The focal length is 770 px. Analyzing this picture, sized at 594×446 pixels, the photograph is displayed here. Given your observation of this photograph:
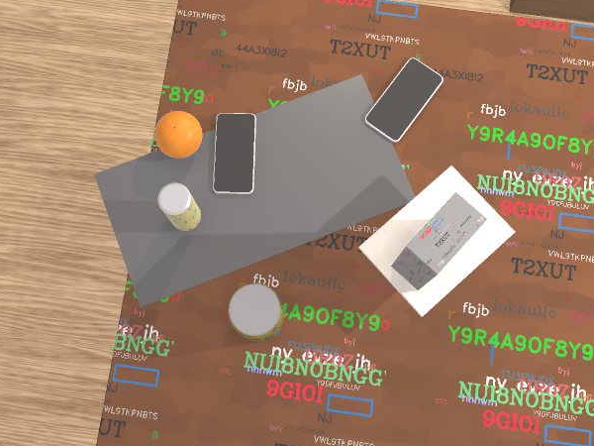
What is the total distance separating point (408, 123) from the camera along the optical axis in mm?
1373

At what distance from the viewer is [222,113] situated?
1.379 metres

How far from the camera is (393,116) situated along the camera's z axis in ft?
4.515

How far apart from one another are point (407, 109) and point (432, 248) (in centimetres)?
39.9

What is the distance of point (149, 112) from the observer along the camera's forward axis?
211.6 cm

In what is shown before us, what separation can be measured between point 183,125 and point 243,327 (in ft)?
1.189

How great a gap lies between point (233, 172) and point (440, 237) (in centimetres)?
44.1

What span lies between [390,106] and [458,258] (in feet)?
1.036

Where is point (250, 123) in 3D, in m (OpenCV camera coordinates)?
(-0.082, -0.178, 1.375)

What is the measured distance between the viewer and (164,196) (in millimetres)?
1218

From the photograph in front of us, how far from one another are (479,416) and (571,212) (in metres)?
0.390

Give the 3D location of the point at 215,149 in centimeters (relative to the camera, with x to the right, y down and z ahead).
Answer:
(-14.5, -13.1, 136.5)

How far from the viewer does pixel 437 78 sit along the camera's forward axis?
1391 mm

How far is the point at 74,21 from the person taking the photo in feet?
7.132

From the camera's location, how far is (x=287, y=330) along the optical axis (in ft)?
4.290

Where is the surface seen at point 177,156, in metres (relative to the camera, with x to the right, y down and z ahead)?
(-0.206, -0.115, 1.326)

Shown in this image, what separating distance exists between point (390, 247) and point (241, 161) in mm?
315

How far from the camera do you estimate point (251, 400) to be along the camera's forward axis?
1.284m
